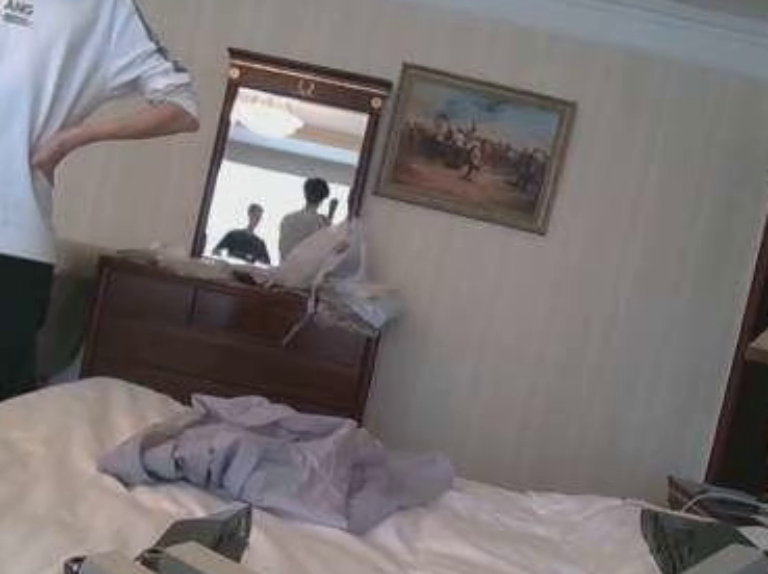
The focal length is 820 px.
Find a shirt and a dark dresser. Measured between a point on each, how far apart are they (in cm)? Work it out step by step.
Shirt: at (26, 44), depth ~ 157.3 cm
Dark dresser: at (169, 331), depth ~ 323.6 cm
Gap in the image plane ~ 58.4 cm
Depth gap = 323.6 - 157.3 = 166.3 cm
Total distance = sqrt(gap in the image plane**2 + depth gap**2) = sqrt(58.4**2 + 166.3**2) = 176.3 cm
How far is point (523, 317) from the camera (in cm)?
368.5
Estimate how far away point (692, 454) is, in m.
3.677
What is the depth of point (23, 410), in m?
1.425
